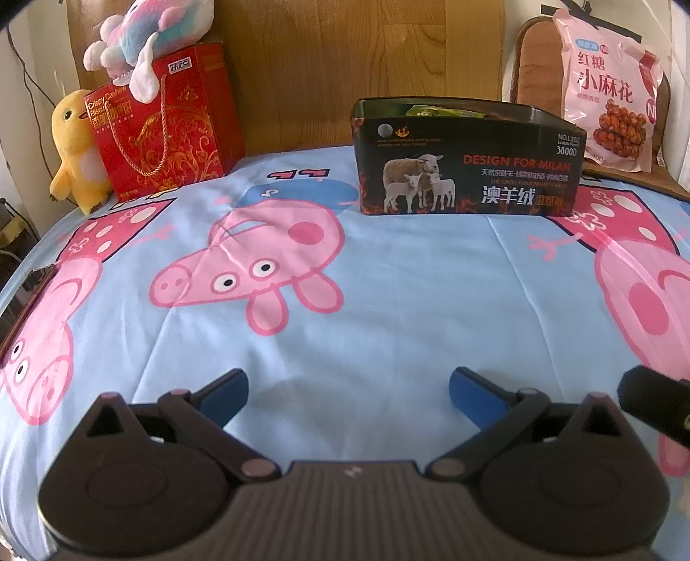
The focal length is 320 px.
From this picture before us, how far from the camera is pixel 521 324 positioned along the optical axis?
167 millimetres

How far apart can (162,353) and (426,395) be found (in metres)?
0.158

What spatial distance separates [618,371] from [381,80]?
46.3 centimetres

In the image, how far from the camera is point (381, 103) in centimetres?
30.2

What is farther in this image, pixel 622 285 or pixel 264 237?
pixel 264 237

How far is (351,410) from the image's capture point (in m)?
0.143

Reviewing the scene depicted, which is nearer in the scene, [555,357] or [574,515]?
[574,515]

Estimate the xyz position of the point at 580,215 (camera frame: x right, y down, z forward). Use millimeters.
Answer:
(219, -77, 246)

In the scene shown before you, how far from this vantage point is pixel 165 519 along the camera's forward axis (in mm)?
39

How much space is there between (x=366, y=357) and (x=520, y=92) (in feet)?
1.585

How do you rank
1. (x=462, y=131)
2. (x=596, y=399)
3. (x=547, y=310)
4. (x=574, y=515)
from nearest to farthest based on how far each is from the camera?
(x=574, y=515) < (x=596, y=399) < (x=547, y=310) < (x=462, y=131)

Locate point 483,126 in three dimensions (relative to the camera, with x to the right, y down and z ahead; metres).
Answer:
(0.098, -0.127, 0.204)

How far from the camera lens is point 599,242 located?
0.699 feet

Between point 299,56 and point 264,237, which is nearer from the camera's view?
point 264,237

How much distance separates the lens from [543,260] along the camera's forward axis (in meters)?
0.204

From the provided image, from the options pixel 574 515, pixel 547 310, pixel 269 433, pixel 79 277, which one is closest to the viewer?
pixel 574 515

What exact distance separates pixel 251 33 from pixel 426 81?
0.901 ft

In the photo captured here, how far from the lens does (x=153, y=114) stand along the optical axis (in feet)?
1.043

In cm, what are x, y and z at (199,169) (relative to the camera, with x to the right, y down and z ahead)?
(-21.6, -17.7, 39.0)

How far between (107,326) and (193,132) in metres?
0.287

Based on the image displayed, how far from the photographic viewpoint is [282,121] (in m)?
0.444

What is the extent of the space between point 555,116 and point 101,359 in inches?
17.82

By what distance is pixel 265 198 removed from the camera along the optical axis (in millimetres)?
309
